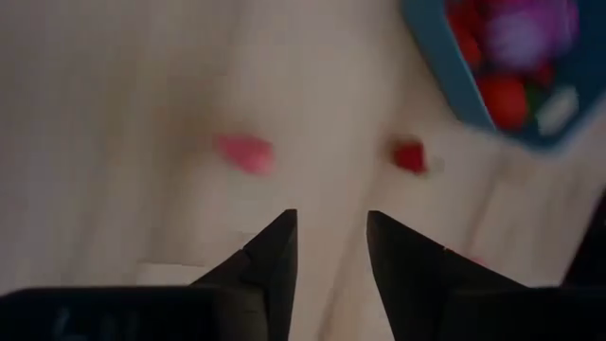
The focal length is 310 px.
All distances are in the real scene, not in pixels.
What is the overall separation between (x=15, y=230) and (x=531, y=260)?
0.439 meters

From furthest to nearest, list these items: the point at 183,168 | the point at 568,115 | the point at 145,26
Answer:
the point at 568,115
the point at 183,168
the point at 145,26

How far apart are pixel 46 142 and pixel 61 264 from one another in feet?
0.211

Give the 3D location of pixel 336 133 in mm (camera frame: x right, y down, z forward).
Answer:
(20, -26, 200)

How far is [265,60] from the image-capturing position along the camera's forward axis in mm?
171

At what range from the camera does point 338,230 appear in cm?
22.2

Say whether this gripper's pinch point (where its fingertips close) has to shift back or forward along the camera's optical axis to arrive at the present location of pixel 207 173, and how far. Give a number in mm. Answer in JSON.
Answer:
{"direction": "forward", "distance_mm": 66}

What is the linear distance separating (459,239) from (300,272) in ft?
0.507

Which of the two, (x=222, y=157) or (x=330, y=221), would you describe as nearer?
(x=222, y=157)

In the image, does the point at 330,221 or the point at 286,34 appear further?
the point at 330,221

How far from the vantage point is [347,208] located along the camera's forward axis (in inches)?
8.62

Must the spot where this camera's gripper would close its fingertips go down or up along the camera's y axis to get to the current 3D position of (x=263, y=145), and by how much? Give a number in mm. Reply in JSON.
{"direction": "up", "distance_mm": 36}

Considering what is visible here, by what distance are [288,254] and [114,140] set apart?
0.124 metres

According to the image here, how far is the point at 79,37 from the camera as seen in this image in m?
0.137

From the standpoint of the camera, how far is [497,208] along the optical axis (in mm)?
287

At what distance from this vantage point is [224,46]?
0.529 ft

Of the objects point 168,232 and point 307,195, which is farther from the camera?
point 307,195

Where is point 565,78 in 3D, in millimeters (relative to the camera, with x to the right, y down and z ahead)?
(183, -67, 214)

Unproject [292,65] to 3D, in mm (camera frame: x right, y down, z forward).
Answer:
(-8, -62, 177)

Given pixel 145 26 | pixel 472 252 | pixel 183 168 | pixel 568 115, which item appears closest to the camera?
pixel 145 26

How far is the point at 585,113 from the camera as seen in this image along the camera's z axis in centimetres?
19.3

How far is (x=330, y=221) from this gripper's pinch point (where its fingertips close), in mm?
108

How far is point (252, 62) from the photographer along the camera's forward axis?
0.169m

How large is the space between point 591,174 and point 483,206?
17.0 cm

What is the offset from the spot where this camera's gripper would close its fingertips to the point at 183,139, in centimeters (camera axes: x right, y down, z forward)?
(-7.6, -3.7, 5.6)

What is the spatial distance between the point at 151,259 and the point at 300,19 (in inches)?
6.33

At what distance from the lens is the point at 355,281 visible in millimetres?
241
